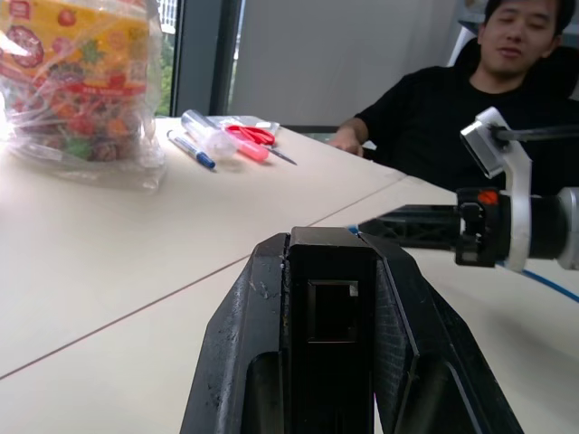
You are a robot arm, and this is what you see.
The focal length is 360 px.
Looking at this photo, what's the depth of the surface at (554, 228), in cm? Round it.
I'd estimate 24 centimetres.

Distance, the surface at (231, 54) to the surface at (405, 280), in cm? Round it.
Roughly 105 centimetres in a straight line.

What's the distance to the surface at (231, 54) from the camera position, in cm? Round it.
Maybe 99 centimetres.

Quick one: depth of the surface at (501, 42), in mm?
It's 824 millimetres away.

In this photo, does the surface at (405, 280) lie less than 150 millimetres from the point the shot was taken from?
yes

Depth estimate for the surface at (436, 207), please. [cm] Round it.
Roughly 26 centimetres from the viewpoint.

